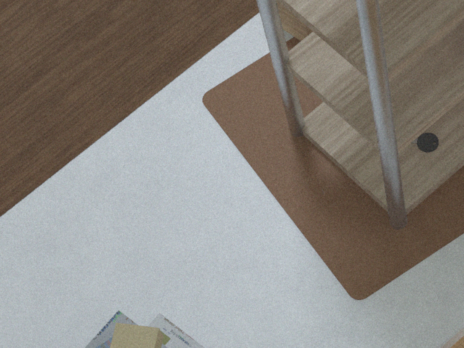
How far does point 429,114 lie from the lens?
1615mm

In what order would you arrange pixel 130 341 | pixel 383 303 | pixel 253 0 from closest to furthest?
1. pixel 130 341
2. pixel 383 303
3. pixel 253 0

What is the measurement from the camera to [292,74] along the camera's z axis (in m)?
1.707

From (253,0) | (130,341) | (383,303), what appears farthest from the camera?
(253,0)

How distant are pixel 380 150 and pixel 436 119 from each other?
3.45 inches

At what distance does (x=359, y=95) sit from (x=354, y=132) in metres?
0.157

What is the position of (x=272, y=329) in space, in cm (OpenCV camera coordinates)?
(4.8, 18.1, 170.4)

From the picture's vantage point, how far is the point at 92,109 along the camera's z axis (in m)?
2.246

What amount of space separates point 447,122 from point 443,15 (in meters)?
0.305

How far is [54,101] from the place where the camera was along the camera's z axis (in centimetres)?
216.7

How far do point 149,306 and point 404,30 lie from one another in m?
0.480

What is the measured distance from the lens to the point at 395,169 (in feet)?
5.283

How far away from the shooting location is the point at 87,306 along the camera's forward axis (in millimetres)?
1758

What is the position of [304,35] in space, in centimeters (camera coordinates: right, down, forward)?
(9.2, -17.6, 186.7)

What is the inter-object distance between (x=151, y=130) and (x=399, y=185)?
36.8cm

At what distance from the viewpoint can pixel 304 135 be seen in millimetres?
1816

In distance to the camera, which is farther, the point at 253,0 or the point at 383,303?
the point at 253,0

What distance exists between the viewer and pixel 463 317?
167.3cm

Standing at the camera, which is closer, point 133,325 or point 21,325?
point 133,325

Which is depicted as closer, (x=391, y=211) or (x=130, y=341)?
(x=130, y=341)

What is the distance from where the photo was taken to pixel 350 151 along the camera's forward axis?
70.16 inches

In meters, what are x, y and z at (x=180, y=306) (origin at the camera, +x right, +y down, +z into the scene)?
(-0.062, 0.157, 1.738)

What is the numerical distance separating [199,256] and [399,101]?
0.319 meters
